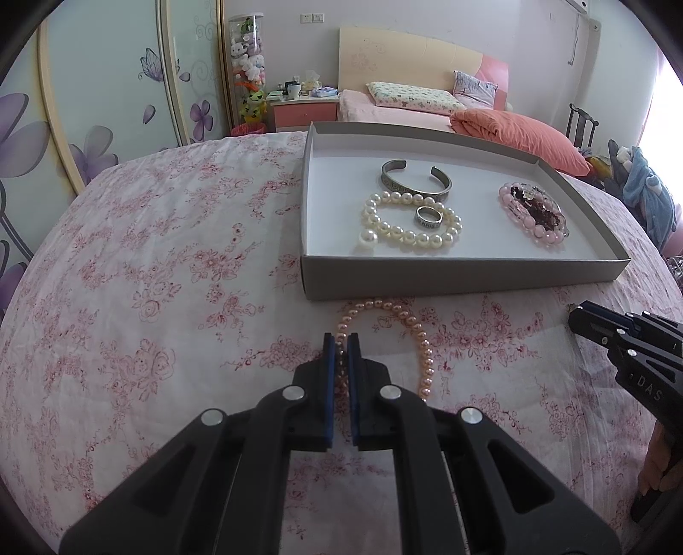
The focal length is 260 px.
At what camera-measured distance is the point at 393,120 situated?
122.1 cm

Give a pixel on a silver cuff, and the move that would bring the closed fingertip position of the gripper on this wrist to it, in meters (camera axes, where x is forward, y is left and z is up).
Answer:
[414,182], offset (0.100, -0.071, 0.126)

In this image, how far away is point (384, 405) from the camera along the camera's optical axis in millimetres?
71

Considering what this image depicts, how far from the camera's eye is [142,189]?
0.230m

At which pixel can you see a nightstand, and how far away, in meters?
(305, 111), 1.524 meters

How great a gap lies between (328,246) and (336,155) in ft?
0.454

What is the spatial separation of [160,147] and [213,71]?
0.882m

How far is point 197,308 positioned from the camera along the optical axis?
138 millimetres

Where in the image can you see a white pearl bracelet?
(406, 235)

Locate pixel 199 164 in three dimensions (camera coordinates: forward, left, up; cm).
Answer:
(25.8, 16.8, 13.6)

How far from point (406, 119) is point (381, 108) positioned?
0.687 feet

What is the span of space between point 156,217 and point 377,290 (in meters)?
0.206

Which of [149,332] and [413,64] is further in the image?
[413,64]

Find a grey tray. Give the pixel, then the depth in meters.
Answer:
[461,284], 0.141 meters

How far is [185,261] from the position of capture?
0.530ft

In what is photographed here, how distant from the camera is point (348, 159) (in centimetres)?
25.2

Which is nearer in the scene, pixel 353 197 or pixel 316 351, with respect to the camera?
pixel 316 351

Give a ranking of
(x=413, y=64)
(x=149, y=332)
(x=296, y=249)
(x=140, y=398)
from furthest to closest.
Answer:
(x=413, y=64) > (x=296, y=249) > (x=149, y=332) > (x=140, y=398)

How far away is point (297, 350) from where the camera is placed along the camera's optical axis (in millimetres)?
127

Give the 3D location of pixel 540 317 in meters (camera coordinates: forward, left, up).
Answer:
(0.141, -0.138, -0.027)

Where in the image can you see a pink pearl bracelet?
(421, 346)

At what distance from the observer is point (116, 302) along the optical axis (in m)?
0.136

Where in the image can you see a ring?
(428,217)
